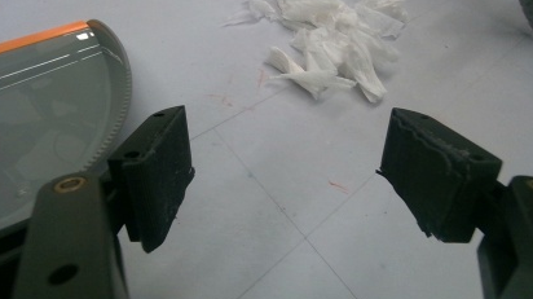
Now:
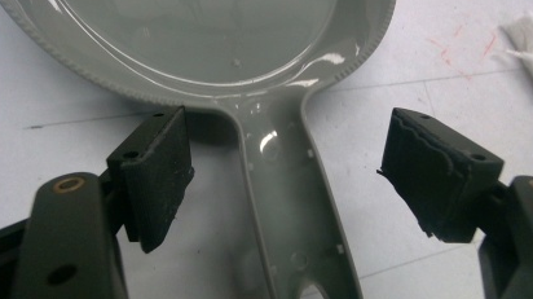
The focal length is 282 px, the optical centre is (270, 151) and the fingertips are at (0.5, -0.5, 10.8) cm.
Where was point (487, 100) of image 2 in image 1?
[273, 119]
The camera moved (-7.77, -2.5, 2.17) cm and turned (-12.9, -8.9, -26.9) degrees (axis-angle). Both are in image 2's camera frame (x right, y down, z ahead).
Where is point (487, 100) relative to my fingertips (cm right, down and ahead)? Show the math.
In image 1: (273, 119)
Lens distortion: small
Without the rotation = (273, 119) rotated by (12.9, 8.9, 26.9) degrees = (348, 69)
Shift in x = 348 - 487 = -139 px
Pixels from centre = 348 - 270 = 78 px
Depth = (focal length * move right - pixels from centre * move ahead) / shift = (282 * (-7.77) - 78 * 2.17) / (-139) = (-2191.14 - 169.26) / (-139) = -2360.4 / (-139) = 17.0 cm
Right of the camera = (x - centre x) * depth / focal length = (487 - 270) * 17.0 / 282 = 13.1 cm
Down from the camera = (y - centre y) * depth / focal length = (100 - 151) * 17.0 / 282 = -3.1 cm
Offset = (right, down, depth) - fingertips = (13.1, -3.1, 17.0) - (0.5, -0.5, 10.8) = (12.6, -2.6, 6.2) cm
Between the fingers? no
